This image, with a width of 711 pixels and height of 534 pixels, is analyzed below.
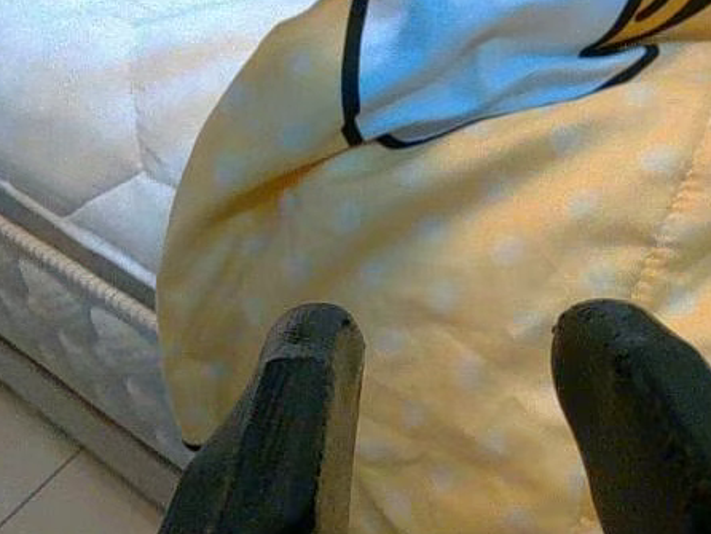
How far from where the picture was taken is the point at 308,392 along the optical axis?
74mm

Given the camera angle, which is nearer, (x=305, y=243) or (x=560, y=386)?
(x=560, y=386)

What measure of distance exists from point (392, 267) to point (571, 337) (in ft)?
0.473

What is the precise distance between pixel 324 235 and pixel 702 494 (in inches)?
7.69

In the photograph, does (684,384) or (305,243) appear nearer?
(684,384)

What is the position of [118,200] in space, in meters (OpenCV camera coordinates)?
(-0.120, -0.033, 0.336)

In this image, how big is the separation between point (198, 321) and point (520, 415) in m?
0.145

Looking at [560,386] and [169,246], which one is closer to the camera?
[560,386]

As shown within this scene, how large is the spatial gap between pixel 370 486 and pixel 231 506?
20.7cm

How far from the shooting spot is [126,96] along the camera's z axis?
34.2 centimetres

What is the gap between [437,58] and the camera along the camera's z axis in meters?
0.234

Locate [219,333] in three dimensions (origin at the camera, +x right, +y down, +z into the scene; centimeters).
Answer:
(-5.9, 3.0, 28.0)

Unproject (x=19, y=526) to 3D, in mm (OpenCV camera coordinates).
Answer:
(-414, 322, 810)

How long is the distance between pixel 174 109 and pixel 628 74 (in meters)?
0.213

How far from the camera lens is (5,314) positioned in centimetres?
53.1

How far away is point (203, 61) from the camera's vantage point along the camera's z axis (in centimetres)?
33.9

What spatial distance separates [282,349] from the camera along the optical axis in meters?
0.084

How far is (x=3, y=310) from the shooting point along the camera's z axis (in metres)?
0.528

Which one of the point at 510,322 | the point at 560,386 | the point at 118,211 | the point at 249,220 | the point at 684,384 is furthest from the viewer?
the point at 118,211

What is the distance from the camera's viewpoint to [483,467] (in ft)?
0.722

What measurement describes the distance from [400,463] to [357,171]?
0.112 meters

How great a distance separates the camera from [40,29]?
382 mm

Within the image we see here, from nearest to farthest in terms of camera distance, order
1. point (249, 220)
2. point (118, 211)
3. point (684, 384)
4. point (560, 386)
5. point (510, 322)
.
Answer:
point (684, 384), point (560, 386), point (510, 322), point (249, 220), point (118, 211)
